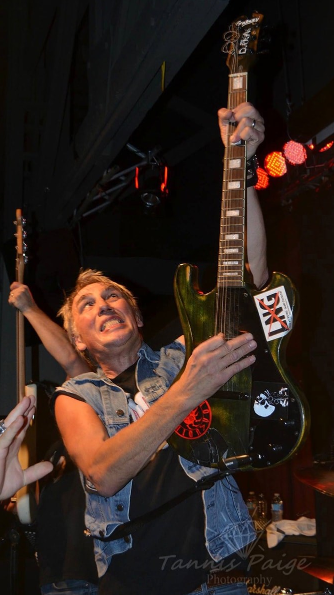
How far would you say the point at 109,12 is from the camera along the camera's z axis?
3.96m

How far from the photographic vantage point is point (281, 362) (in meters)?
1.81

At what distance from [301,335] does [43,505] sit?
341cm

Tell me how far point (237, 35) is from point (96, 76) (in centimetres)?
221

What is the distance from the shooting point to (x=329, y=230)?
5.54 m

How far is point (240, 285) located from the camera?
191 centimetres

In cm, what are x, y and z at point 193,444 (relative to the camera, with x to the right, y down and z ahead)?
(9, 48, 193)

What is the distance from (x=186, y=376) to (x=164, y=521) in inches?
23.2

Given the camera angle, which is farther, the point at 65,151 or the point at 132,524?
the point at 65,151

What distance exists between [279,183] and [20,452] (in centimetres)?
353

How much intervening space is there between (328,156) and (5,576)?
3937mm

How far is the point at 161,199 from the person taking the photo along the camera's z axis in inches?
228

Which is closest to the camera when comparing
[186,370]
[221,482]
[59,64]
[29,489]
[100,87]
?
[186,370]

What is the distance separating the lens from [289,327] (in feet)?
5.87

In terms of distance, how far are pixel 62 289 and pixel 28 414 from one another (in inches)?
144

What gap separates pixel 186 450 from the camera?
1941 millimetres

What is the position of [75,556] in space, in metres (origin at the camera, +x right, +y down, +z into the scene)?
(-0.39, 1.11, 2.52)

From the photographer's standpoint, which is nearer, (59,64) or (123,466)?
(123,466)

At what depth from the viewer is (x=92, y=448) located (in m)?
1.99

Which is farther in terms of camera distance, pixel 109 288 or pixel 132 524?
pixel 109 288

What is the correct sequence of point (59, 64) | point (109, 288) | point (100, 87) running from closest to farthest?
point (109, 288)
point (100, 87)
point (59, 64)

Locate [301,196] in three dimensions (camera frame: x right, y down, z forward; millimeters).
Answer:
(1304, -978, 5752)

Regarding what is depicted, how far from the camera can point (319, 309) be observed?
5.64 m
